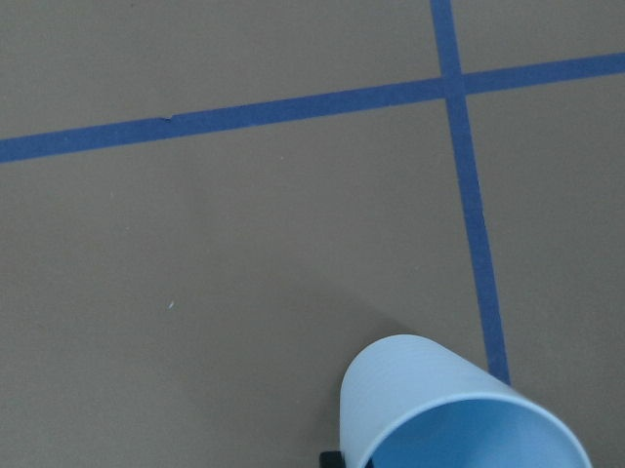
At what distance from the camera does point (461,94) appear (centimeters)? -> 21.7cm
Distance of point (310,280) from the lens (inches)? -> 8.3in
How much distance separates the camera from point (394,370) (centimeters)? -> 17.9cm
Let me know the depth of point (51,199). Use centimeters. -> 19.9cm
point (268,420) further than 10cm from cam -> Yes
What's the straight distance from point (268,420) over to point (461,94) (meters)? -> 0.180m
